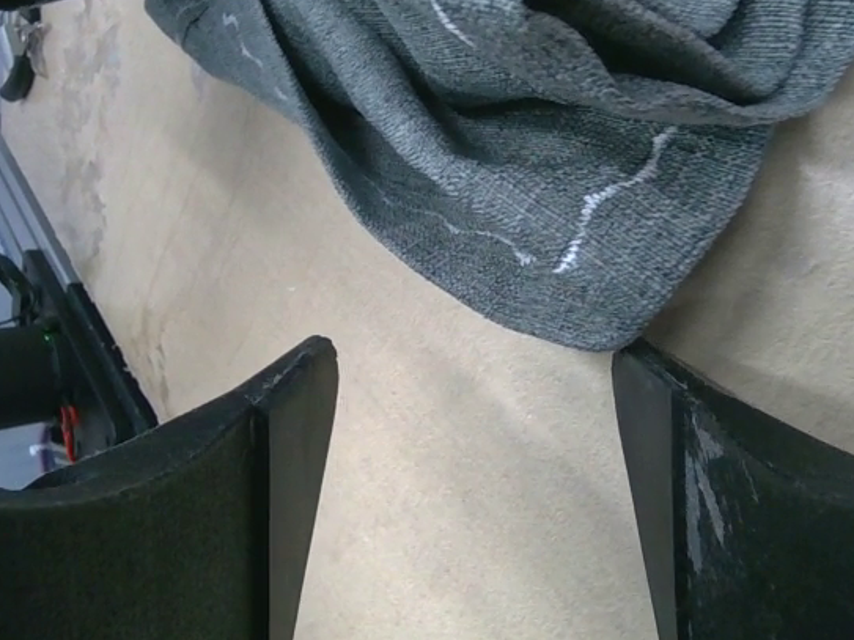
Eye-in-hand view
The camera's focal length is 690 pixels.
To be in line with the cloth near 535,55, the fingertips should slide 10mm to the right.
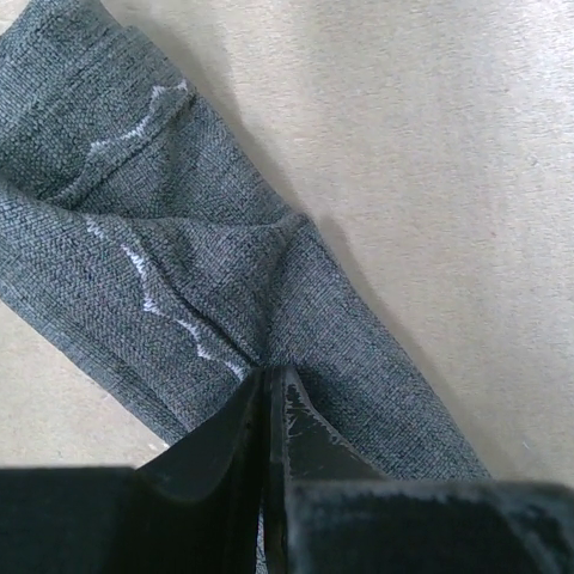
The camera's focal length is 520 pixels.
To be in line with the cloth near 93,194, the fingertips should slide 47mm to the left.
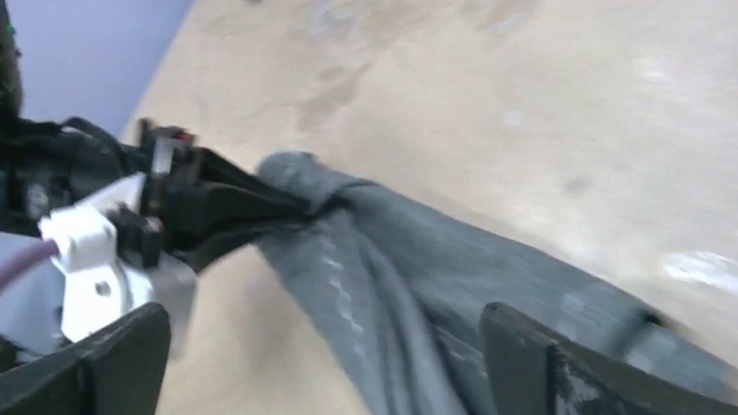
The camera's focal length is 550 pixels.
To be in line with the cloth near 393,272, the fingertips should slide 35mm to the right.
